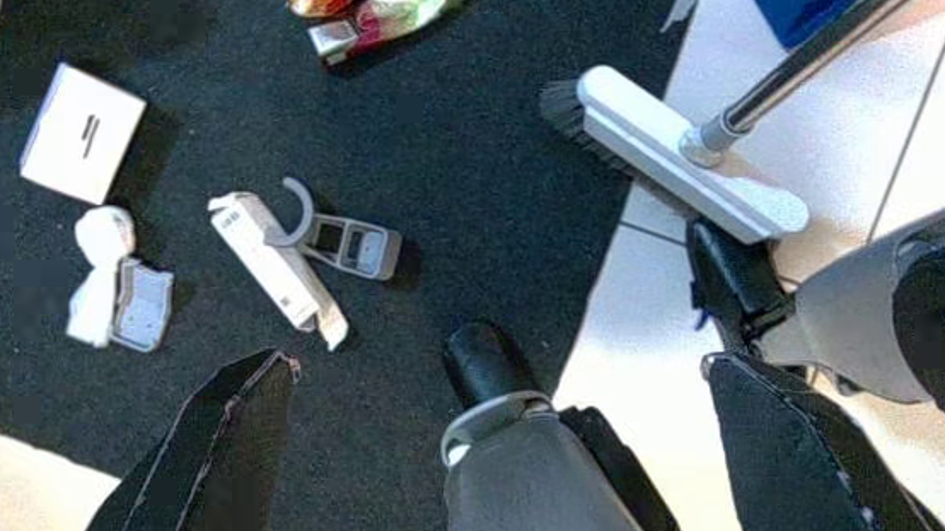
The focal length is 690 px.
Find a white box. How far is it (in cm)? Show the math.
Location: (84, 134)
Endpoints: (55, 192), (104, 82)
Size in the image = √((104 − 55)² + (192 − 82)²) = 120 px
Physical size ≈ 10.4 cm
Depth = focal length × physical size ÷ size in the image = 690 × 10.4 ÷ 120 = 59.8 cm
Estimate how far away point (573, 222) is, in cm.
64.5
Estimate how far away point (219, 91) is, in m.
0.638
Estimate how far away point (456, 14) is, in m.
0.628
